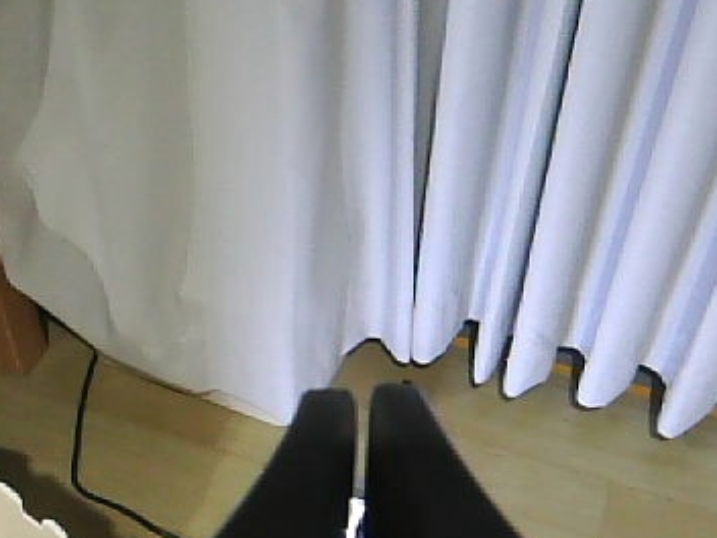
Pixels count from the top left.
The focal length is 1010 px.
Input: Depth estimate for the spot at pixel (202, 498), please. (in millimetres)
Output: 1337 millimetres
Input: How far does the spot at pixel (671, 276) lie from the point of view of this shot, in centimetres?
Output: 125.2 centimetres
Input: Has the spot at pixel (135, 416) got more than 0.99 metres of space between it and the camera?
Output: Yes
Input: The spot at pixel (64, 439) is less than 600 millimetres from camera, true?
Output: No
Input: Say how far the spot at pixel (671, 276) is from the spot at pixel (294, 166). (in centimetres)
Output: 49.7 centimetres
